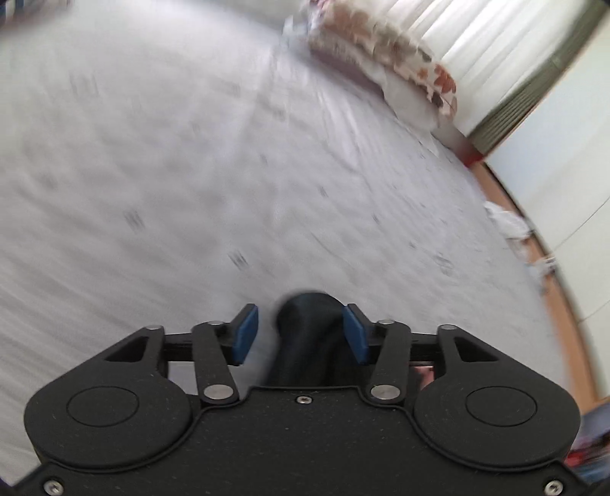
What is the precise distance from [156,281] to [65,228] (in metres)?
0.077

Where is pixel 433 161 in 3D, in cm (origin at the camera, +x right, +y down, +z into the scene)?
(48.0, -28.6, 95.1)

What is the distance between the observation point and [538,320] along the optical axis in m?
0.683

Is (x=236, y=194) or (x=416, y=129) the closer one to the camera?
(x=236, y=194)

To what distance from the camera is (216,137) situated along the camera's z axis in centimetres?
29.4

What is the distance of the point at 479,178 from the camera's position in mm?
1477

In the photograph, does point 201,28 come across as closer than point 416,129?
Yes

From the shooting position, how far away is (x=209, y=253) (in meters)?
0.203

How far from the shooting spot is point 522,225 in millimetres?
1060

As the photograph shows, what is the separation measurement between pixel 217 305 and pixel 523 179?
1.641 m

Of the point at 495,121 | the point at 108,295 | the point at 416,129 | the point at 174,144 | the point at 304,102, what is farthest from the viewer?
the point at 495,121

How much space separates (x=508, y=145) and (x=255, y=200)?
172.4cm

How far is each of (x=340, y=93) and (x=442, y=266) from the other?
60.6cm

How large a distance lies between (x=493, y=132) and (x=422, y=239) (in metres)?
1.523

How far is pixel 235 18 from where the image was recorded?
0.835 meters

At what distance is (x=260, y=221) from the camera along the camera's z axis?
254 mm

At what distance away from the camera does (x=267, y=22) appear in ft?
3.485

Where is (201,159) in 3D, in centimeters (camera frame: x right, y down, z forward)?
(-9.9, -7.8, 25.9)

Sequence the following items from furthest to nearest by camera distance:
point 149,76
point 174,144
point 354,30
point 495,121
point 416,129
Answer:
point 495,121, point 416,129, point 354,30, point 149,76, point 174,144

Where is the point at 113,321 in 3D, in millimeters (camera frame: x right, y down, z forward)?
(-110, 48, 134)

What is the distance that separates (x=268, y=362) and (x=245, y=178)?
0.181 metres

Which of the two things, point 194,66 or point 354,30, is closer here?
point 194,66

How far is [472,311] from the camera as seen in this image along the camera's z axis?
1.335 feet
